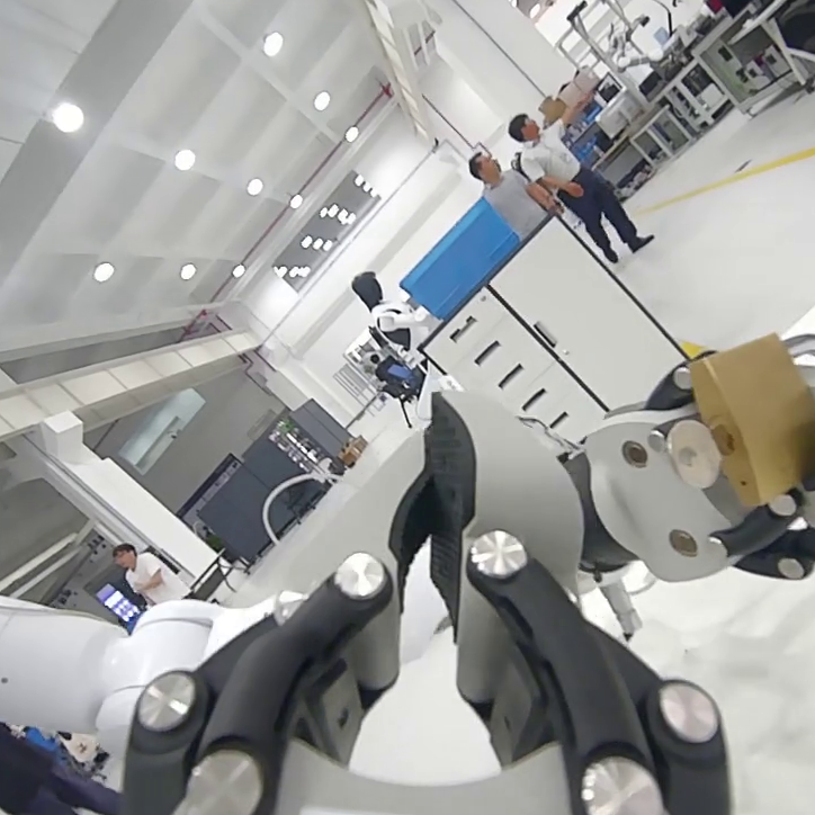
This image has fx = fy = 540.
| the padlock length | 5 cm |
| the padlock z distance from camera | 16 cm |
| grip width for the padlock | 3 cm |
